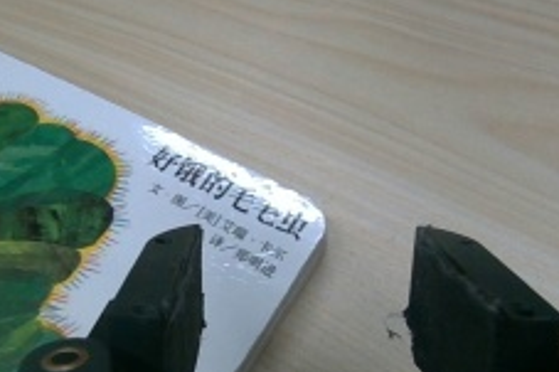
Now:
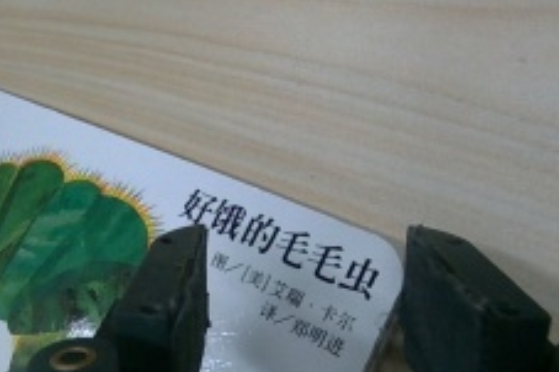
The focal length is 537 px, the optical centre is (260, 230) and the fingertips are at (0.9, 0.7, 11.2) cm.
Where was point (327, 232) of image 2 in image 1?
[272, 190]
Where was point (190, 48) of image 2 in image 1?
[180, 47]
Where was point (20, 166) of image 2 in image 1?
out of view
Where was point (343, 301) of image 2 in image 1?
[278, 239]
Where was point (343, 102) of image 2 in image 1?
[303, 108]
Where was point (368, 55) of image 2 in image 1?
[328, 82]
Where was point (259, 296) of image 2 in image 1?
[210, 229]
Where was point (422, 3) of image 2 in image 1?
[374, 58]
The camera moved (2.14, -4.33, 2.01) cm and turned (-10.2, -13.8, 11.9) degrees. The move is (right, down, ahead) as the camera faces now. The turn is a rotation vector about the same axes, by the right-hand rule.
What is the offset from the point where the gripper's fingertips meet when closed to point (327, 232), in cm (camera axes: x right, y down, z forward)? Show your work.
Match in image 1: (272, 190)
Lens distortion: small
Corrected for the turn = (272, 190) rotated by (10.2, 13.8, -11.9) degrees = (387, 73)
Parallax in y = 73 − 232 = -159 px
Pixels from centre = 73 − 230 = -157 px
Depth = (focal length × move down − pixels from centre × move ahead) ÷ parallax = (537 × (-4.33) − (-157) × 2.01) ÷ (-159) = (-2325.21 − (-315.57)) ÷ (-159) = -2009.64 ÷ (-159) = 12.6 cm
Right of the camera = (x − centre x) × depth ÷ focal length = (327 − 260) × 12.6 ÷ 537 = 1.6 cm
Down from the camera = (y − centre y) × depth ÷ focal length = (232 − 230) × 12.6 ÷ 537 = 0.0 cm
Offset = (right, down, depth) − fingertips = (1.6, 0.0, 12.6) − (0.9, 0.7, 11.2) = (0.7, -0.7, 1.4) cm
Would the fingertips close on that exact spot? maybe
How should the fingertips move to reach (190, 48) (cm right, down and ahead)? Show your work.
Match in image 1: (180, 47)
Lens distortion: small
Corrected for the turn = (180, 47) rotated by (10.2, 13.8, -11.9) degrees = (260, -55)
Parallax in y = -55 − 48 = -103 px
Pixels from centre = -55 − 230 = -285 px
Depth = (focal length × move down − pixels from centre × move ahead) ÷ parallax = (537 × (-4.33) − (-285) × 2.01) ÷ (-103) = (-2325.21 − (-572.85)) ÷ (-103) = -1752.36 ÷ (-103) = 17.0 cm
Right of the camera = (x − centre x) × depth ÷ focal length = (190 − 260) × 17.0 ÷ 537 = -2.2 cm
Down from the camera = (y − centre y) × depth ÷ focal length = (48 − 230) × 17.0 ÷ 537 = -5.8 cm
Offset = (right, down, depth) − fingertips = (-2.2, -5.8, 17.0) − (0.9, 0.7, 11.2) = (-3.1, -6.5, 5.8) cm
Would the fingertips close on that exact spot? no
